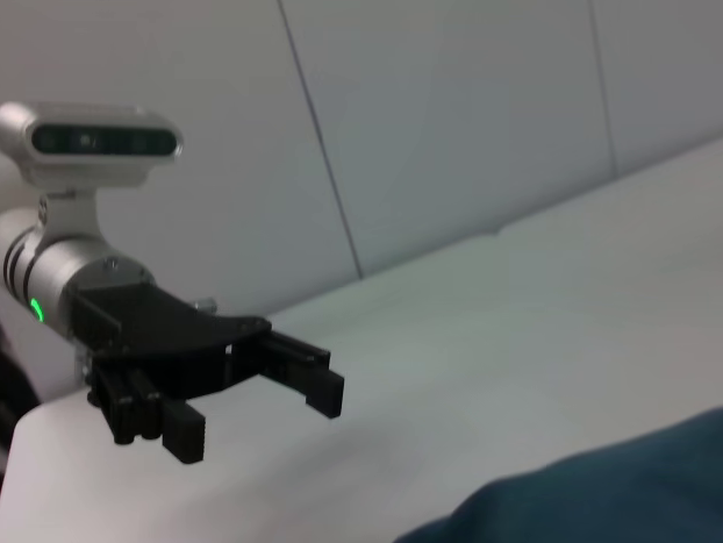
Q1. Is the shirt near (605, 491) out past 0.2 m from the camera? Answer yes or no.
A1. Yes

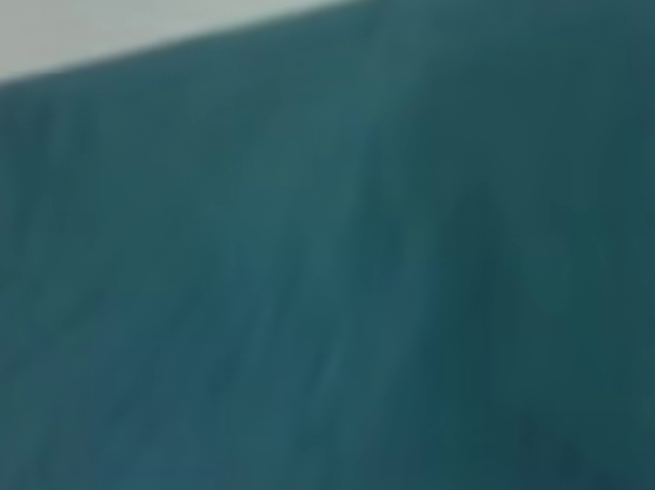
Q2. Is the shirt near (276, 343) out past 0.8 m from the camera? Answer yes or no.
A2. No

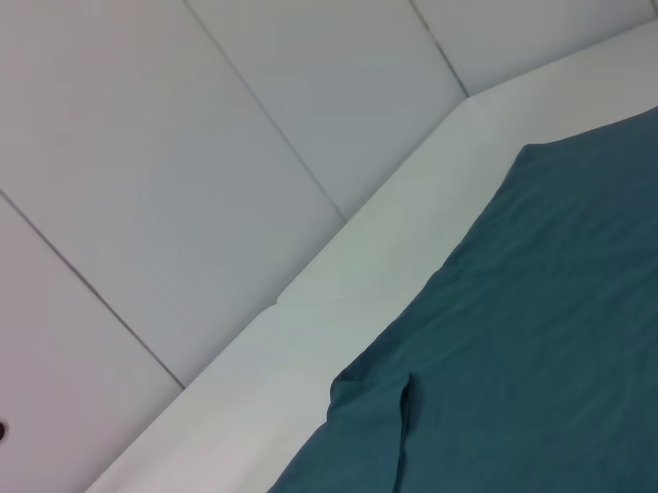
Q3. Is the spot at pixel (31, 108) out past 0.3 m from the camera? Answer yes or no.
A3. Yes

